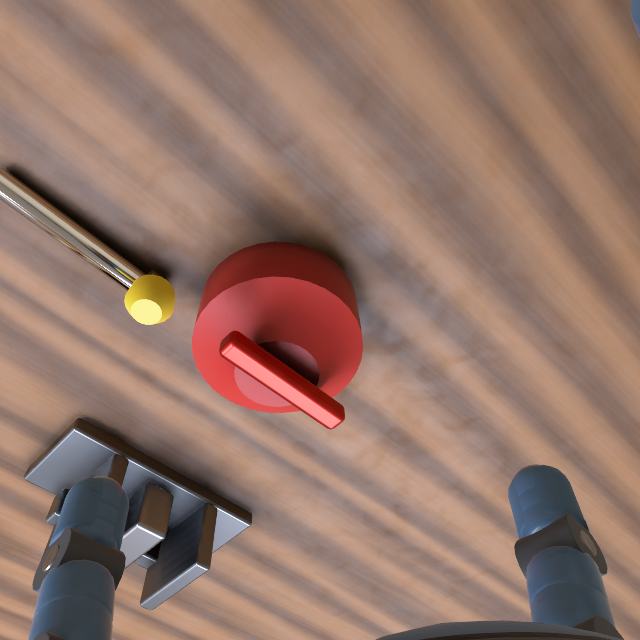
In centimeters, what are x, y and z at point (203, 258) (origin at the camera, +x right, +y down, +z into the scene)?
(-7.7, -4.1, 40.3)

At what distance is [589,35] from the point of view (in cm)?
33.3

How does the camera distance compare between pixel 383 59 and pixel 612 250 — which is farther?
pixel 612 250

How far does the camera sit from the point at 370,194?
381mm

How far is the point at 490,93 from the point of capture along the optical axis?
1.144ft

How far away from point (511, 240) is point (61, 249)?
295 millimetres

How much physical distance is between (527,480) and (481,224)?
0.223 meters

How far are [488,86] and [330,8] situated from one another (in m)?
0.099

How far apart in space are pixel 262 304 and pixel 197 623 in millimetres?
456

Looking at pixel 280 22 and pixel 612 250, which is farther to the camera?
pixel 612 250

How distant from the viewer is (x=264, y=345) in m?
0.359

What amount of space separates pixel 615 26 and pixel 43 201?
1.117ft

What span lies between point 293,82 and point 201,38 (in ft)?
0.177

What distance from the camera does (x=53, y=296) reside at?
0.416 m

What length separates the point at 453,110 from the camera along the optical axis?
354mm

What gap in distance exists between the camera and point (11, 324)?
1.405 ft

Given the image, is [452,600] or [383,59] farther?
[452,600]

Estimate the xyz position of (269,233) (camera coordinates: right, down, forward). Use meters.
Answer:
(-0.033, -0.056, 0.395)

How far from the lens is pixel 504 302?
1.415ft

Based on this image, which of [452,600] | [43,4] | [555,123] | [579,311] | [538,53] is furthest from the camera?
[452,600]

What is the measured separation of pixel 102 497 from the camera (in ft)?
0.670

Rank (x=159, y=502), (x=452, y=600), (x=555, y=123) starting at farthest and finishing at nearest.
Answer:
(x=452, y=600), (x=159, y=502), (x=555, y=123)

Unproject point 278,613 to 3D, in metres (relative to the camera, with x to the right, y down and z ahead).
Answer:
(-0.044, 0.313, 0.649)
